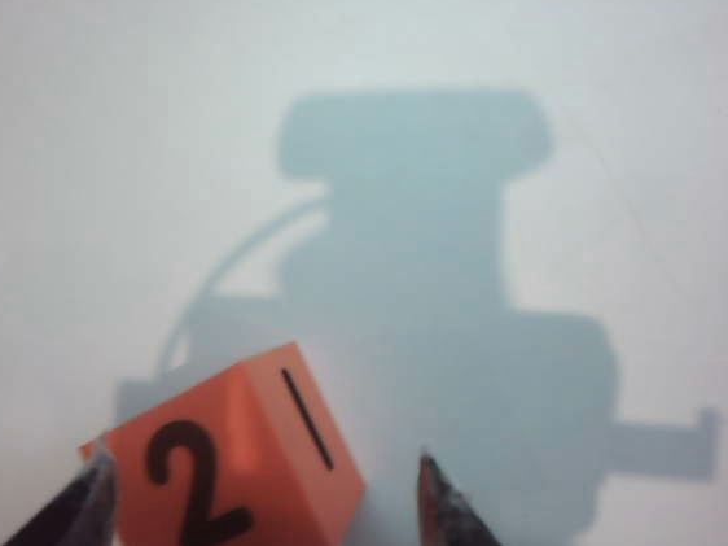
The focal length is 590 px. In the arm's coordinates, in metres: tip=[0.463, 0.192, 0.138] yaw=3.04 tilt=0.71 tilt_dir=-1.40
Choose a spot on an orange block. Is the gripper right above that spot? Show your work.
Orange block: pixel (240, 464)
Going straight down, the gripper lands at: (365, 394)
Error right in the image: about -0.023 m
Error up in the image: about -0.011 m
Image right, in the arm's axes = (cos(yaw), sin(yaw)) = (cos(3.04), sin(3.04)) = (-0.995, 0.101)
Image up, in the arm's axes = (-sin(yaw), cos(yaw)) = (-0.101, -0.995)
Move = error right * image right + error up * image up = -0.023 * (-0.995, 0.101) + (-0.011) * (-0.101, -0.995) = (0.024, 0.009) m
Goal = tip + move = (0.463, 0.192) + (0.024, 0.009) = (0.487, 0.201) m
Distance to move = sqrt(0.024^2 + 0.009^2) = 0.026 m
Lined up (within 0.02 m)? 0.026 >= 0.02, so no
